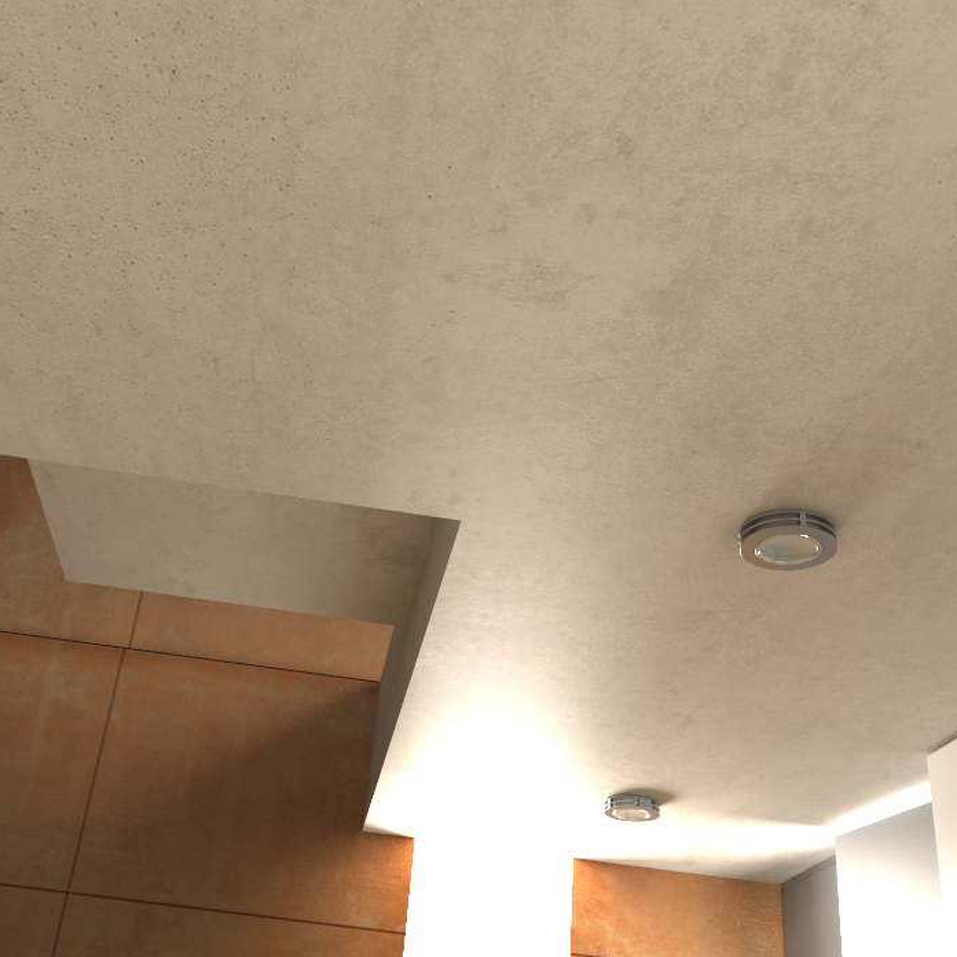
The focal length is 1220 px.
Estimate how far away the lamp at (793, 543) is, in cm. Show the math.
Endpoints: (739, 540), (836, 540)
True size ≈ 18.1 cm
Apparent size = 836 − 739 = 97 px
Distance from the camera = focal length × true size / apparent size = 1220 × 18.1 / 97 = 227.6 cm
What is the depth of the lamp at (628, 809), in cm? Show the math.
Endpoints: (604, 807), (659, 807)
True size ≈ 17.6 cm
Apparent size = 659 − 604 = 55 px
Distance from the camera = focal length × true size / apparent size = 1220 × 17.6 / 55 = 390.4 cm
